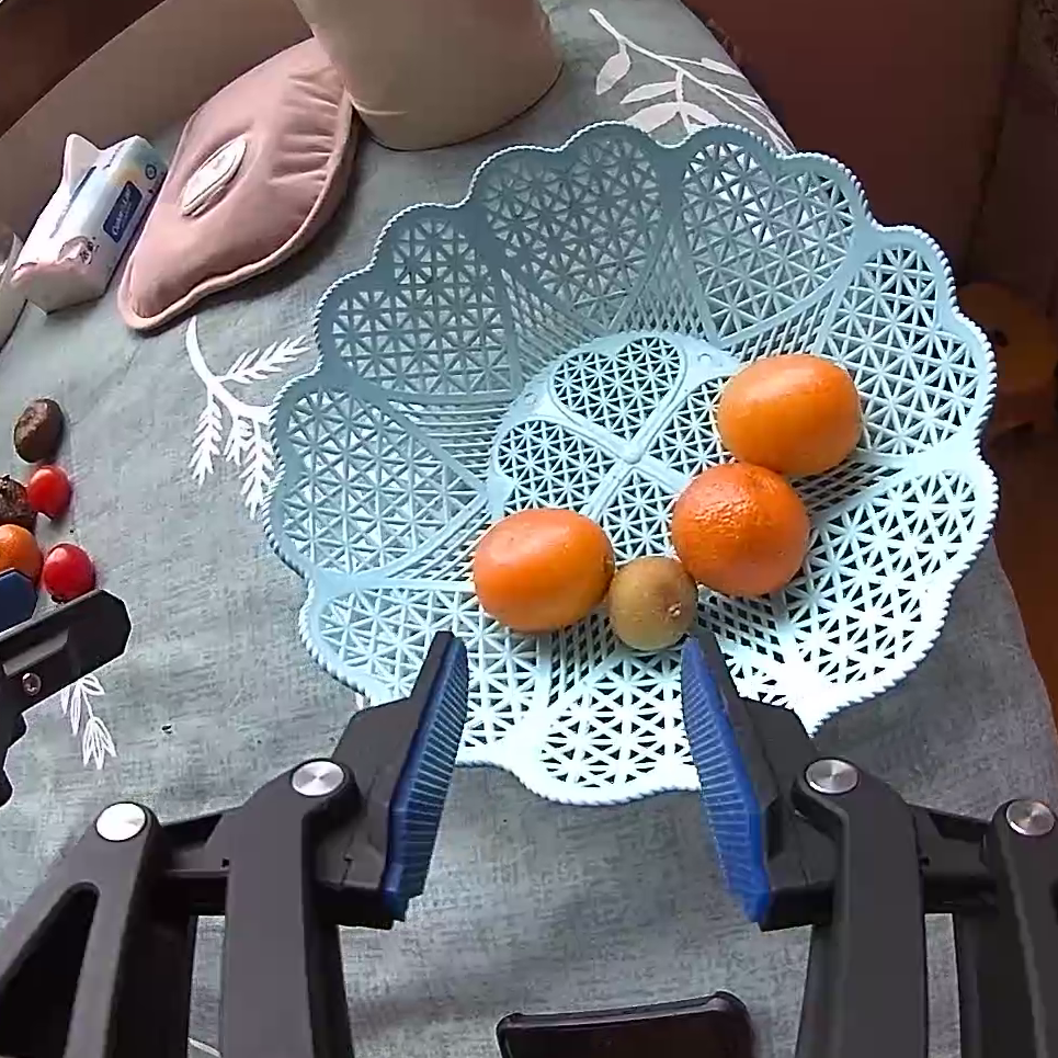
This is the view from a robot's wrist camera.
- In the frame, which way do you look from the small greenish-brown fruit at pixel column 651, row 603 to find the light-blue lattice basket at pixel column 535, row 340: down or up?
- Up.
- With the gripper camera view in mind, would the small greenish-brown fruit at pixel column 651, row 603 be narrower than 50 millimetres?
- Yes.
